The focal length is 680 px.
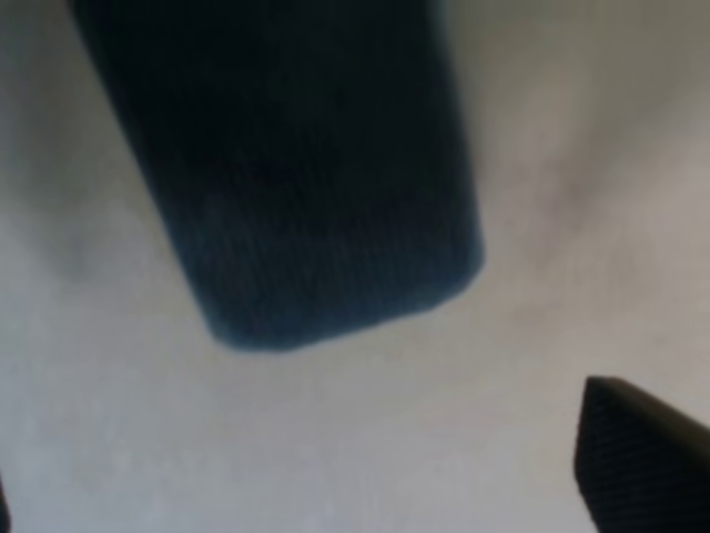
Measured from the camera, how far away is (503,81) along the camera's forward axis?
0.14 metres

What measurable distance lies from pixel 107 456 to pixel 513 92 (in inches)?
5.15

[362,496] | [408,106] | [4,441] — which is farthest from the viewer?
[362,496]

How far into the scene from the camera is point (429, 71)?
0.13 m

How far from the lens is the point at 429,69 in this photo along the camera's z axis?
134 mm

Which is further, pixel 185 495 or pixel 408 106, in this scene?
pixel 185 495

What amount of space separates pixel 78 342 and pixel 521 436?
0.397ft

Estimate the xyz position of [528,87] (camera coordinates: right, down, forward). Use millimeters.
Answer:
(34, -40, 141)

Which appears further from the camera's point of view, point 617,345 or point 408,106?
point 617,345

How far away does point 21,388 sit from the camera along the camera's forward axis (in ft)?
0.52

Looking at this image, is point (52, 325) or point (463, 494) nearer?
point (52, 325)

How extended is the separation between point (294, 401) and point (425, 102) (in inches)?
3.24

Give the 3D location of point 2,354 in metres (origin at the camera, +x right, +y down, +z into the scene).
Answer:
(-0.080, 0.017, 0.154)

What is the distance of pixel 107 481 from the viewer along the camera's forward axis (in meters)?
0.18

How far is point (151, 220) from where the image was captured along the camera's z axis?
0.469ft

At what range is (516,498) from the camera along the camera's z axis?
0.21m

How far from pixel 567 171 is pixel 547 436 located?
0.08 m

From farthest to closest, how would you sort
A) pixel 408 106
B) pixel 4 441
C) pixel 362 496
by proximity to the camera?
pixel 362 496 → pixel 4 441 → pixel 408 106

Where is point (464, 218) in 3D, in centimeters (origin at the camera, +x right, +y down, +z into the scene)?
(2.3, -1.4, 15.3)

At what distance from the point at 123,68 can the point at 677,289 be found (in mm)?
141

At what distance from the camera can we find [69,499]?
0.18 m

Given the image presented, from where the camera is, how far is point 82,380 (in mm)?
161
